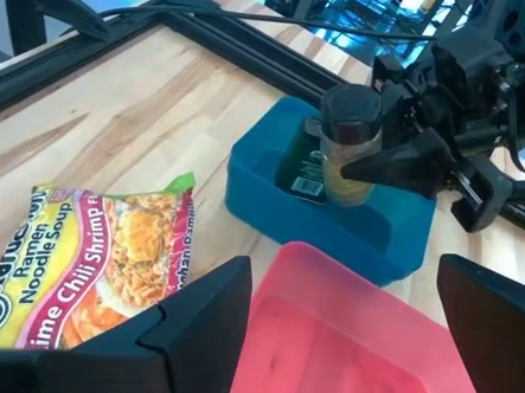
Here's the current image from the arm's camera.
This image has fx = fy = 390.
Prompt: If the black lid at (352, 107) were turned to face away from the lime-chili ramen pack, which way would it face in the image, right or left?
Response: Right.

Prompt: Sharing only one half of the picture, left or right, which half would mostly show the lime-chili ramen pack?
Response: Left.

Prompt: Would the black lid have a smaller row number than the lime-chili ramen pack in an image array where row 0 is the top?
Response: Yes.

